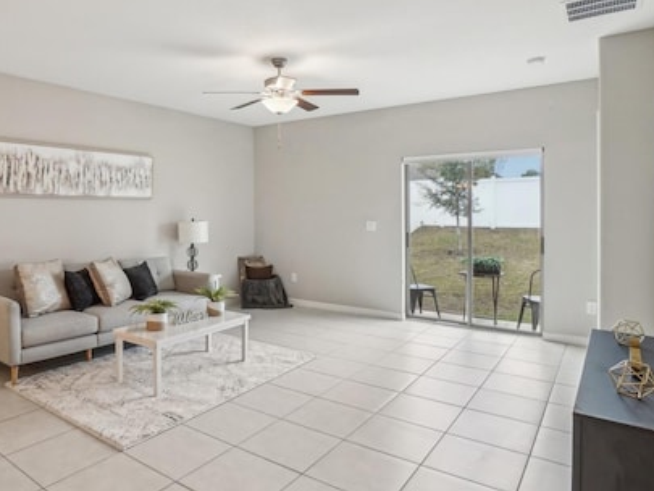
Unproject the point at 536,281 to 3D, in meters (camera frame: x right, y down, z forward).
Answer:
(2.32, 0.40, 5.84)

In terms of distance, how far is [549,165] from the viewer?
5.50 meters

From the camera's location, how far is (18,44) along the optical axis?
3397 mm

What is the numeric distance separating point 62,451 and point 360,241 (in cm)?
464

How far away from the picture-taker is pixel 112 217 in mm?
5203

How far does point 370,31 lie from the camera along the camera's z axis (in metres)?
3.57

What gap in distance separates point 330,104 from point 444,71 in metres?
1.64

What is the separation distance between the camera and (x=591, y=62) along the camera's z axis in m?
4.65

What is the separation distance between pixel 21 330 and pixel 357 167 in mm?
4548

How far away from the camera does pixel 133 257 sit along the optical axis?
5.39m

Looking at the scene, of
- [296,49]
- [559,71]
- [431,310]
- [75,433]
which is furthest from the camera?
[431,310]

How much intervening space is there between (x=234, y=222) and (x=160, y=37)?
12.7ft

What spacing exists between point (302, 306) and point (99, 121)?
381cm

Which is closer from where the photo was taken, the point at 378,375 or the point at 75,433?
the point at 75,433

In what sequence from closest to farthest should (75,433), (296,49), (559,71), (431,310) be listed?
(75,433)
(296,49)
(559,71)
(431,310)

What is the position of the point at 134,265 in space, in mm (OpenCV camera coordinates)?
(-2206, 233, 5153)

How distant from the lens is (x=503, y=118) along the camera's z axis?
5711 mm

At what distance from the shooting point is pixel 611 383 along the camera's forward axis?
2.37 m

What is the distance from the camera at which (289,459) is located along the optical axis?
2.78 m

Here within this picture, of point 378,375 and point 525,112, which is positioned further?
point 525,112

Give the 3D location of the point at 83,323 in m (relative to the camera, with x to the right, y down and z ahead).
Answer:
(-2.18, 0.70, 3.97)

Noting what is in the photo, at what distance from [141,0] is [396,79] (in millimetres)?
2825

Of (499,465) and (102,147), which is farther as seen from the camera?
(102,147)
